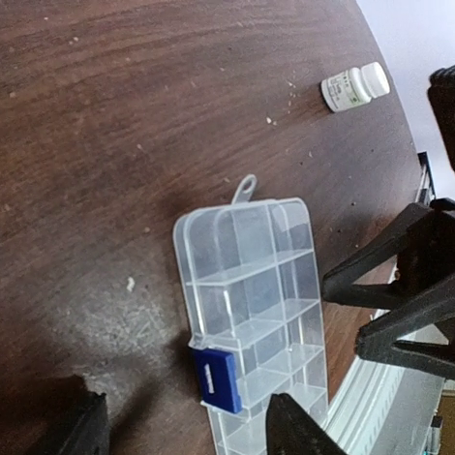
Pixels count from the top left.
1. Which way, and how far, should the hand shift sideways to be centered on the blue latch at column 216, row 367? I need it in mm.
right by 10 millimeters
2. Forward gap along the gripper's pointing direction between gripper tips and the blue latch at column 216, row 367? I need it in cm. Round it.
2 centimeters
